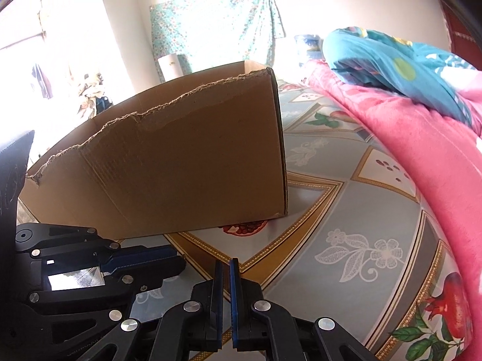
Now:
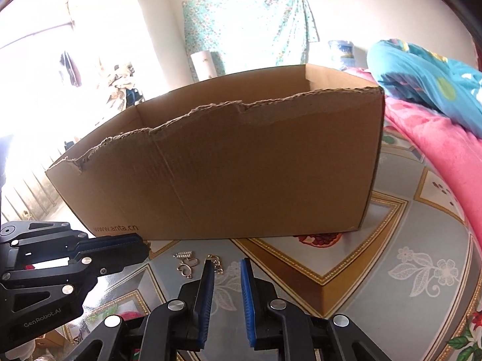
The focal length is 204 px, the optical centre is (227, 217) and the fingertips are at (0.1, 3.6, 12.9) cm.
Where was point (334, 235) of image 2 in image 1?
[260, 223]
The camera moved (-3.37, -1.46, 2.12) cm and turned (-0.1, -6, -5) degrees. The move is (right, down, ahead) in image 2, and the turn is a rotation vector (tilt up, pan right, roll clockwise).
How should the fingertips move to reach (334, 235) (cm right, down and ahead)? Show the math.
In image 1: (260, 223)
Lens distortion: too large to triangulate
Estimated depth: about 16.9 cm
Right of the camera: about 9.9 cm
Down from the camera: about 1.7 cm
From the fingertips = (right, down, depth) - fingertips = (9.9, 1.7, 16.9) - (0.1, 3.6, 12.9) = (9.8, -1.9, 4.0) cm
Between the fingers? no
